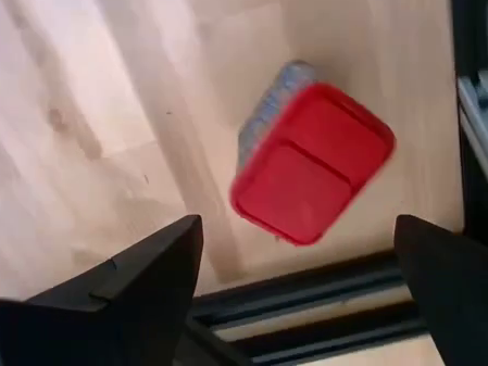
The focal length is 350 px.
**Where is the black rail left-right relative to the gripper fingers, and how far?
1: 13 cm to the right 2: 13 cm to the left**
1

**How far forward until the jaws are level with the black rail?
1: 23 cm 2: 12 cm**
2

**Can you tell me how I should move the hand, sideways, vertically and forward or back, to get to the red-lidded spice box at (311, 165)?**
1 cm to the right, 1 cm up, 4 cm forward

